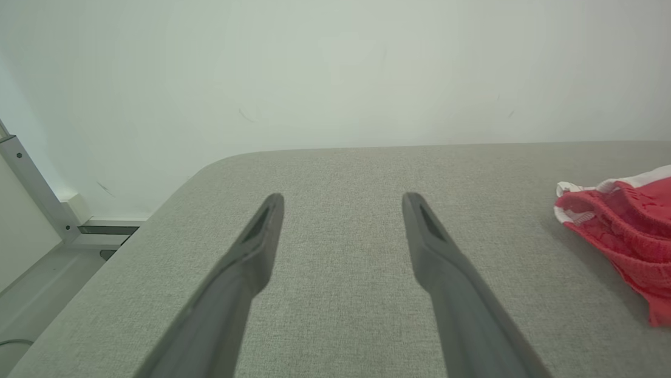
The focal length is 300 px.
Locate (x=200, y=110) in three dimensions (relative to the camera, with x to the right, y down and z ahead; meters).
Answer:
(-0.324, -0.188, 0.712)

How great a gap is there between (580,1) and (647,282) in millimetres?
575

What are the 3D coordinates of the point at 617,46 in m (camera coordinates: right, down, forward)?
(0.558, -0.283, 0.550)

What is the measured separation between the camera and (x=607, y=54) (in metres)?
0.560

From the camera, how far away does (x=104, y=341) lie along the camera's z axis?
0.824ft

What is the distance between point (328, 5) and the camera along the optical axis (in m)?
0.580

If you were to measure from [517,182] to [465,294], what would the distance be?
1.185 feet

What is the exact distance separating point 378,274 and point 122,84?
2.550 feet

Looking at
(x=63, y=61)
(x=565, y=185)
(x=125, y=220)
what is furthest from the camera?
(x=125, y=220)

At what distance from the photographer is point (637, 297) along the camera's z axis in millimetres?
224

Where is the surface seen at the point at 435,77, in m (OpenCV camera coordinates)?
(0.212, -0.236, 0.621)

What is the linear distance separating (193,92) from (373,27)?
0.433 meters

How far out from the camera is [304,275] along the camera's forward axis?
281 millimetres

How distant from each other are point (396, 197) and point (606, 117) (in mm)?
599

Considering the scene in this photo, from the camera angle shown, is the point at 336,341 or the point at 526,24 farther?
the point at 526,24

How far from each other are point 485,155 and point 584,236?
21.6cm

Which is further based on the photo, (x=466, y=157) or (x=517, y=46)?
(x=517, y=46)

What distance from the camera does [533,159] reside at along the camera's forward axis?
428 millimetres

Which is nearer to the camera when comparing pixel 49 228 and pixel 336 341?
pixel 336 341

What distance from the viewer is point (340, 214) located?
0.346 meters

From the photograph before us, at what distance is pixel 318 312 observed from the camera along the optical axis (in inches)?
9.80

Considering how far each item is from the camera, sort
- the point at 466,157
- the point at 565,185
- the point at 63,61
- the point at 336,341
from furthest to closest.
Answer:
1. the point at 63,61
2. the point at 466,157
3. the point at 565,185
4. the point at 336,341

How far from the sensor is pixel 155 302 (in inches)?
10.95
